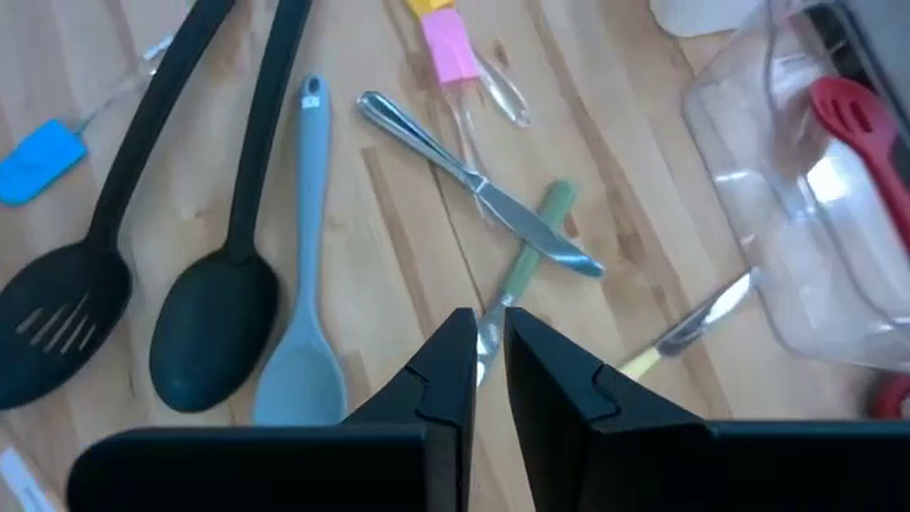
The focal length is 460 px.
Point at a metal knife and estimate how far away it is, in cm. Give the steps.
Location: (380, 111)
Opposite edges: (361, 95), (593, 276)
Apparent span = √((593 - 361)² + (276 - 95)²) = 294 px
Actual span ≈ 21.4 cm
Distance = focal length · actual span / apparent span = 460 · 21.4 / 294 = 33.5 cm
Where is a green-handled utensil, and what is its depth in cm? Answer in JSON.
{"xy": [563, 191], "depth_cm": 34.1}
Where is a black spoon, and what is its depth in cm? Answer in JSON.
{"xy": [216, 319], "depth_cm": 28.5}
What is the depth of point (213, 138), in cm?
32.6
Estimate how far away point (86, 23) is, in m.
0.33
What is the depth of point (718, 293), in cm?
34.1
